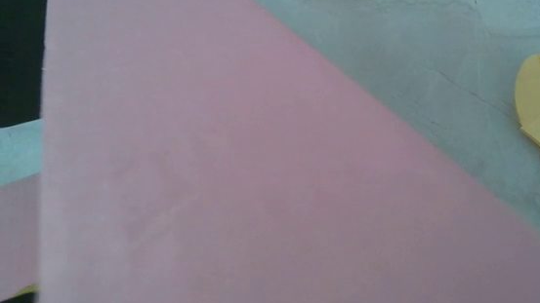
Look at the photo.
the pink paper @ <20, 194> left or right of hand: left
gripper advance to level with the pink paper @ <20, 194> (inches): 7
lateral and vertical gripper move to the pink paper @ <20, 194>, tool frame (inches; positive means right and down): [-9, 5]
